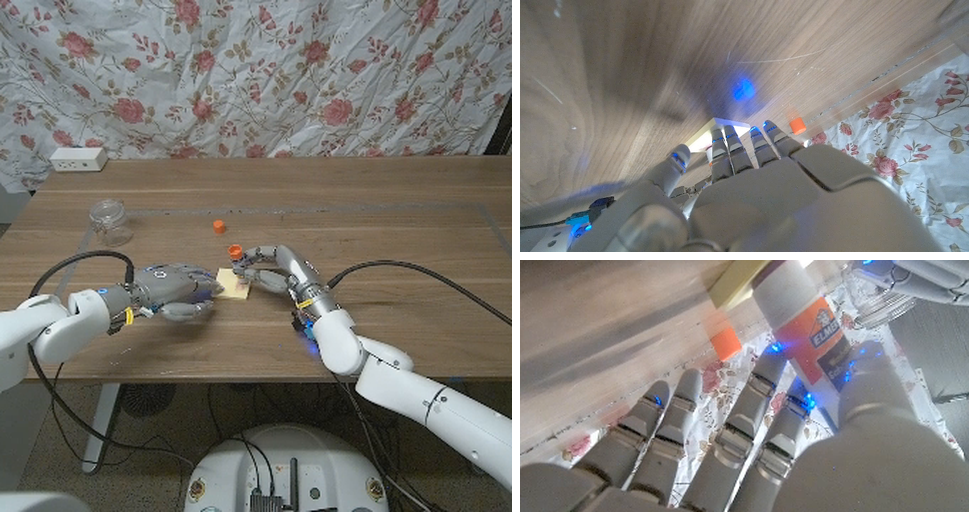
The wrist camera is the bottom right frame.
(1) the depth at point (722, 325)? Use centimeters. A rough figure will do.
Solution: I'd say 29 cm.
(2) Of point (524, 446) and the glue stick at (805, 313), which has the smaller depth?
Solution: It's the glue stick at (805, 313).
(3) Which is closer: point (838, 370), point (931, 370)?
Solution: Point (838, 370) is nearer.
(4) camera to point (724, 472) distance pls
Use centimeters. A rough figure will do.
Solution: Around 11 cm.
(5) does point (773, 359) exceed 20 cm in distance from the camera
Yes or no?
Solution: no
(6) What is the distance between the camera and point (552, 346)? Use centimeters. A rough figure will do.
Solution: Point (552, 346) sits about 10 cm away.
